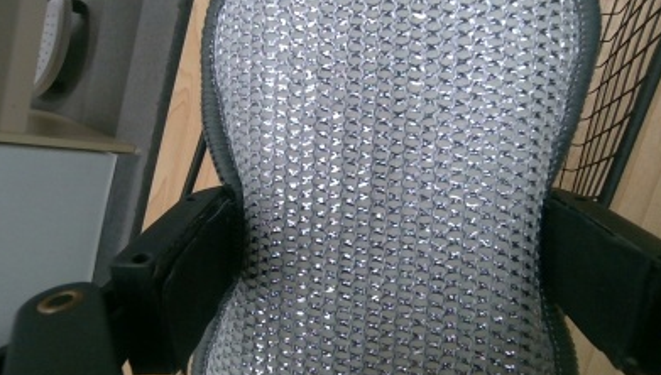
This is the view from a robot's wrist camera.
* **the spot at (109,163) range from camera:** 113.3 cm
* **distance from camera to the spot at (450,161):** 7.8 cm
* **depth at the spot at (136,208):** 120.4 cm
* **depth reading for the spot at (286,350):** 8.4 cm
